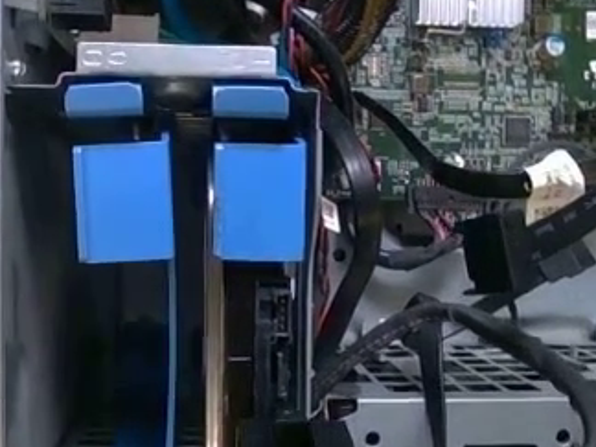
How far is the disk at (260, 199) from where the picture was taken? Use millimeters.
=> 162
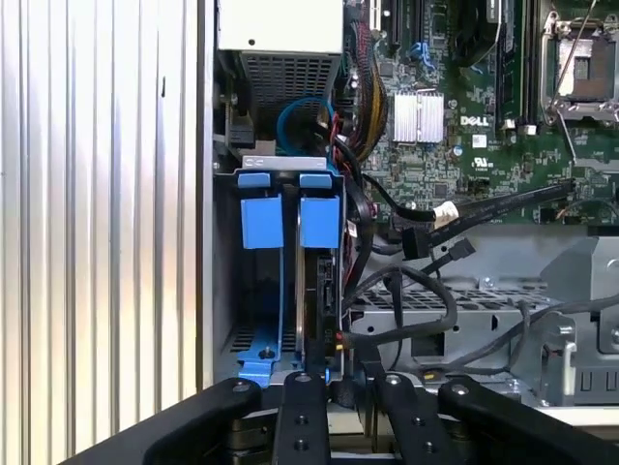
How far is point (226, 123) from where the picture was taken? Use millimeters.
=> 209
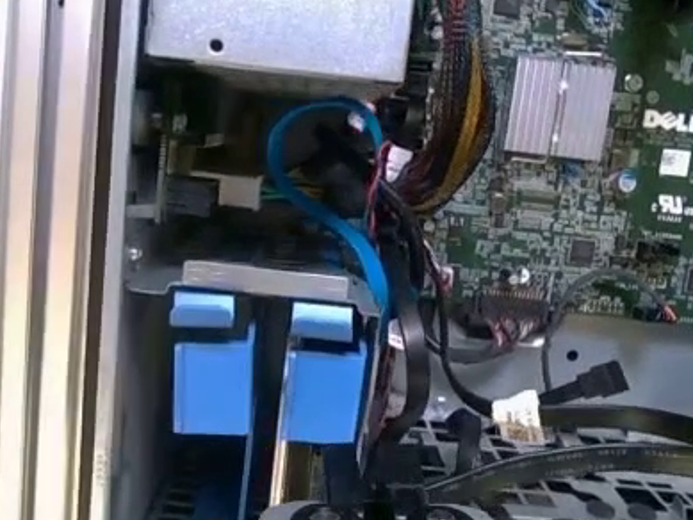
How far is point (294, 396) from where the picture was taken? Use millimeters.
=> 192
